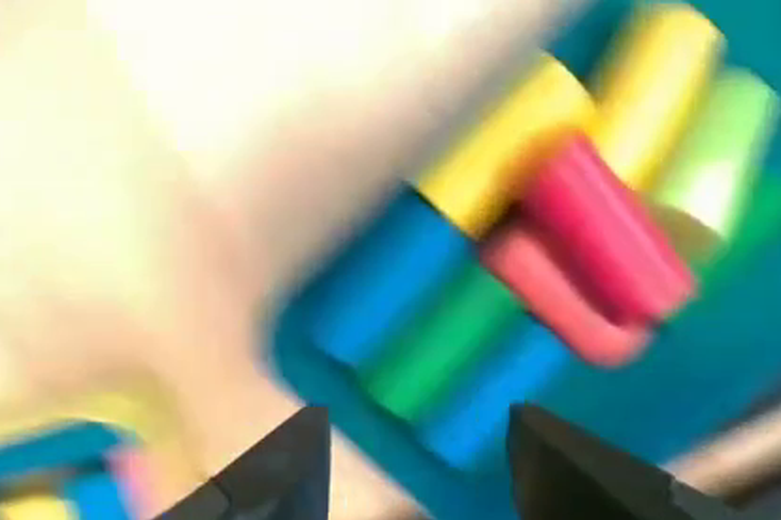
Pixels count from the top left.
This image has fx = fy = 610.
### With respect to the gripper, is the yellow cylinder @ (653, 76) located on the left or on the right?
right

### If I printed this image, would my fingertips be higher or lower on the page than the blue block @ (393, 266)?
lower

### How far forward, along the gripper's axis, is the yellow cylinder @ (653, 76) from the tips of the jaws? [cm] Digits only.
12.1

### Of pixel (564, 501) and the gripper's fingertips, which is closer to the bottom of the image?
pixel (564, 501)

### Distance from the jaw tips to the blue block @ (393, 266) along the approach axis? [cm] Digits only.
11.0

